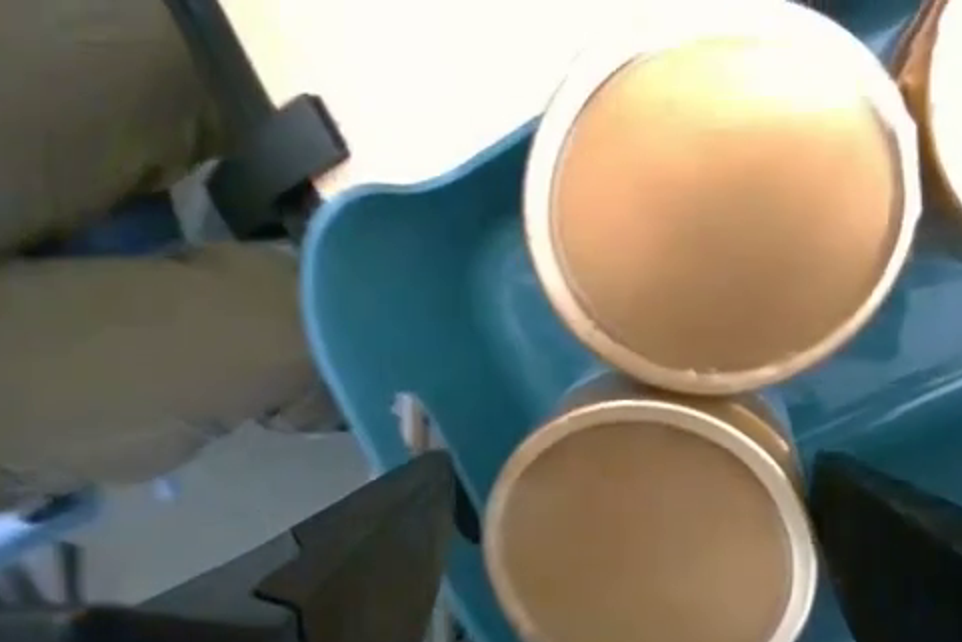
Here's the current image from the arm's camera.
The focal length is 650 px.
[request] Distance and direction, both horizontal and vertical, from the gripper's aim to the tan-topped jar near (721, 187)?
A. 11 millimeters to the right, 47 millimeters down
B. 11 millimeters to the right, 47 millimeters up
[reply] B
[request] How far away does the tan-topped jar near (721, 187) sit from the point where this was shot?
A. 47 millimeters
B. 192 millimeters
C. 95 millimeters
[reply] C
